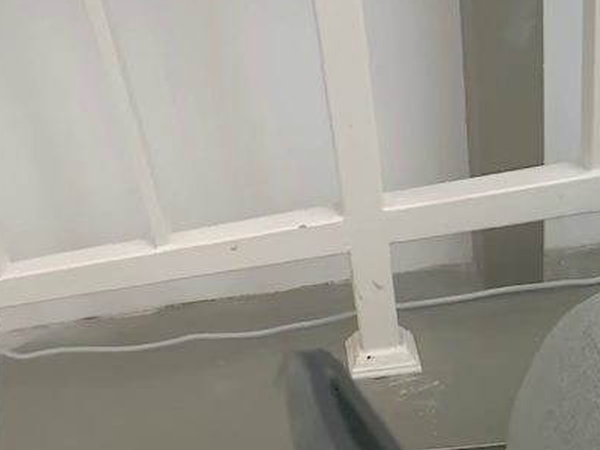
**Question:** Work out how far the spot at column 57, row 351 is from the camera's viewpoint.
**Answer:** 0.945 m, roughly.

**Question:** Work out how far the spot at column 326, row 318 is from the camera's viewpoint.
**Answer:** 0.915 m, roughly.

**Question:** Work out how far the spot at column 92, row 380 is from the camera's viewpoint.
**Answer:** 0.870 m, roughly.

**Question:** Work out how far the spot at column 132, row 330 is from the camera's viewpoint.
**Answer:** 0.964 m, roughly.

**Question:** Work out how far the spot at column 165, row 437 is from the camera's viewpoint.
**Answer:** 0.753 m, roughly.

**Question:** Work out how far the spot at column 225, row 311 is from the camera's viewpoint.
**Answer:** 0.967 m, roughly.

